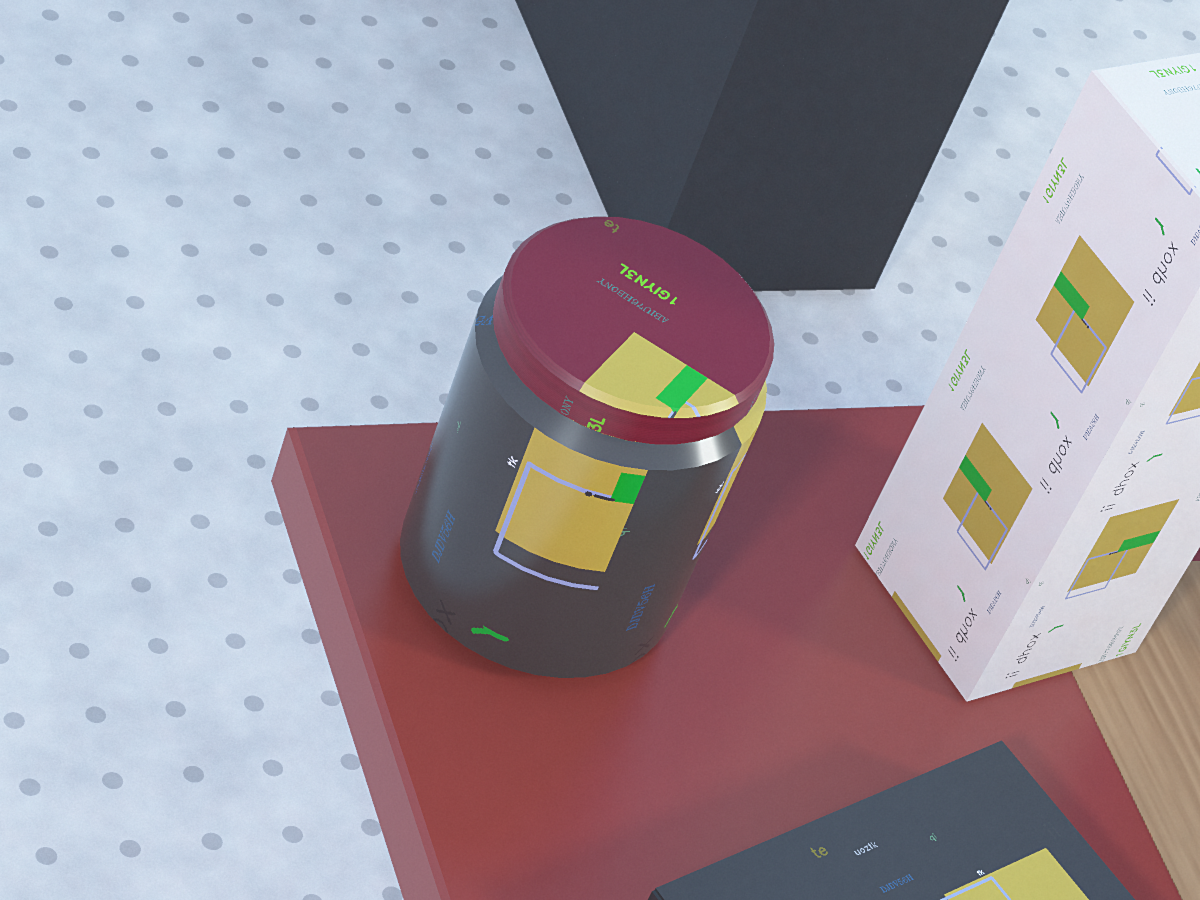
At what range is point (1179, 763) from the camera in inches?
41.09

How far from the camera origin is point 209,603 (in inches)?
73.86

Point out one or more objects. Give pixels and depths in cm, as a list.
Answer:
- jar (586, 446): 92.0 cm

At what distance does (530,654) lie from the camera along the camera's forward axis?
3.213ft

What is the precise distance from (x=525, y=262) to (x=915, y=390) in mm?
1260

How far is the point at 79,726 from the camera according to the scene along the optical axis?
178.9cm

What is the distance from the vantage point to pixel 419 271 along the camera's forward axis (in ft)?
6.960

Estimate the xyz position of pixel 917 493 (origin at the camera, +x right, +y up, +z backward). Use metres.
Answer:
(0.101, -0.014, -1.036)

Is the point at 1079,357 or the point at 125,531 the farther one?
the point at 125,531

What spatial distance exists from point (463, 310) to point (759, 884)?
47.39 inches

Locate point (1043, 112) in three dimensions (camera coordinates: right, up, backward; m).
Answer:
(0.332, 0.253, -2.436)

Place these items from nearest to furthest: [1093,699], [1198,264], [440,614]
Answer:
[1198,264]
[440,614]
[1093,699]

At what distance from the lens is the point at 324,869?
5.801ft

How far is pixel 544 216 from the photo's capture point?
219.4 cm

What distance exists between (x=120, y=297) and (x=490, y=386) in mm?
1132

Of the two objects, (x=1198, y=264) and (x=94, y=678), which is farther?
(x=94, y=678)

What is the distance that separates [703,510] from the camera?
37.54 inches

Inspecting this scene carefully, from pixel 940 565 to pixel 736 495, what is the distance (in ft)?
0.254
